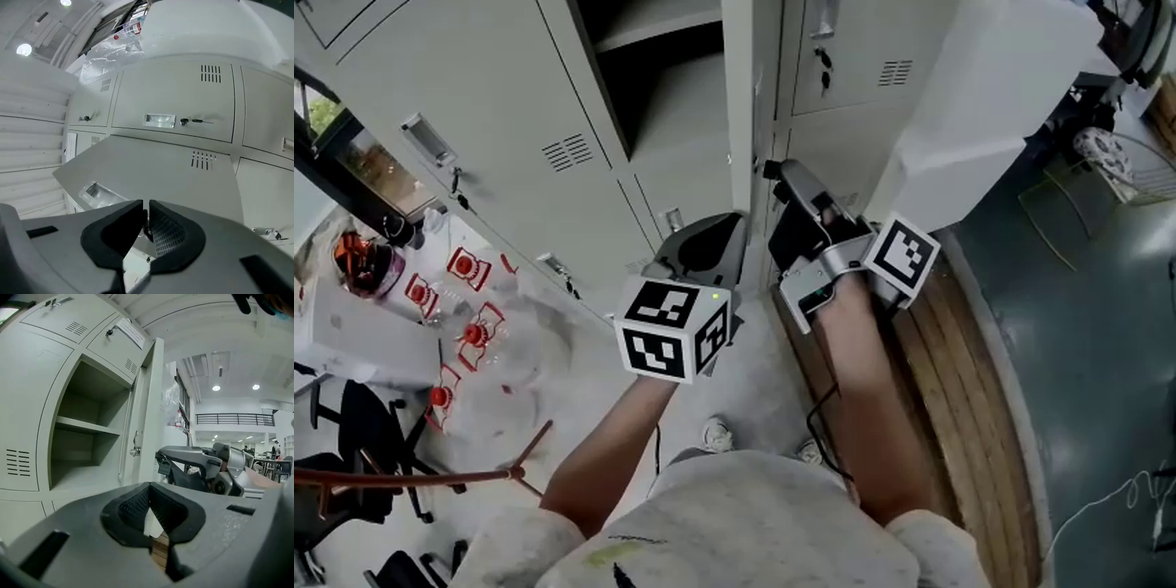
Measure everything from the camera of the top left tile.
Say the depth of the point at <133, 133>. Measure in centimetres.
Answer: About 34.2 centimetres.
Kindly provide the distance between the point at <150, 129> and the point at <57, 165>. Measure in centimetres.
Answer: They're about 187.6 centimetres apart.
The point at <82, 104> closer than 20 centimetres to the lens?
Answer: nope
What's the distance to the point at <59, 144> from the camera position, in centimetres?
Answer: It's 129.8 centimetres away.
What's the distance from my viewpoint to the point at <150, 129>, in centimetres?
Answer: Close to 31.4 centimetres.
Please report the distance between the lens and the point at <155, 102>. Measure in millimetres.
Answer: 308 millimetres or so.
